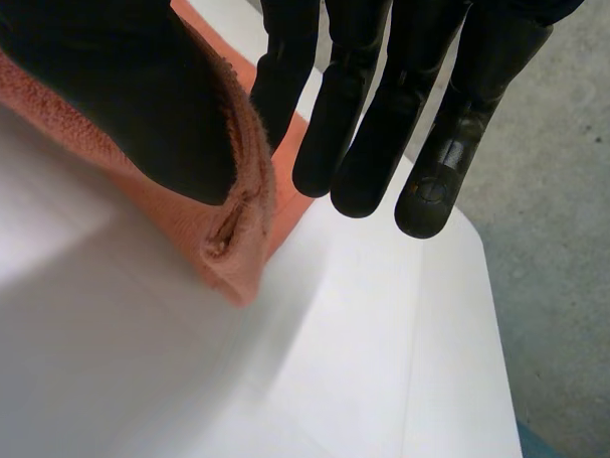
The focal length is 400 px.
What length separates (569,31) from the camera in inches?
20.65

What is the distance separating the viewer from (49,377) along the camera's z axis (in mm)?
131

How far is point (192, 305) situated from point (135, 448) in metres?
0.066

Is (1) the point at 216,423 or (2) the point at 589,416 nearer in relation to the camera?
(1) the point at 216,423

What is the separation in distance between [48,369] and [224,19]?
502 mm

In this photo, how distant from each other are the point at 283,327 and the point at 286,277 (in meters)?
0.036

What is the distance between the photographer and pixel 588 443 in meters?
0.782

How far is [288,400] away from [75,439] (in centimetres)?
9.5

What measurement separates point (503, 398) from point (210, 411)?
0.301 metres

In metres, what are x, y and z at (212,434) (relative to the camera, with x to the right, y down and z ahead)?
(-0.037, 0.082, 0.157)

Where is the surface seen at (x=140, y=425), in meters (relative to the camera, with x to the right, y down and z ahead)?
(-0.060, 0.071, 0.141)

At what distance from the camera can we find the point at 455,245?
519 mm

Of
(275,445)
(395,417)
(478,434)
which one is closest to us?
(275,445)

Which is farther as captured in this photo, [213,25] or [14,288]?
[213,25]

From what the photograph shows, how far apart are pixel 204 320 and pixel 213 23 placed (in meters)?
0.422

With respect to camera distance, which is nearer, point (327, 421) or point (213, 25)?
point (327, 421)

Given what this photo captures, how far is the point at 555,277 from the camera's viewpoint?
665 millimetres

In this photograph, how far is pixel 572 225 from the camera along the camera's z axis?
624mm

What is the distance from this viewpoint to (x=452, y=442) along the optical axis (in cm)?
26.2

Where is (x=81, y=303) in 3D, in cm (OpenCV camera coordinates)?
(-8.7, 2.9, 15.3)

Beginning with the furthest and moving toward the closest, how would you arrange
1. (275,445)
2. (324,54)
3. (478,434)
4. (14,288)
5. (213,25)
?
(324,54) → (213,25) → (478,434) → (275,445) → (14,288)

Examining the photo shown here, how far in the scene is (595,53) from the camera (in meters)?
0.527

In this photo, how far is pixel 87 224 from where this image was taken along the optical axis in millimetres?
175
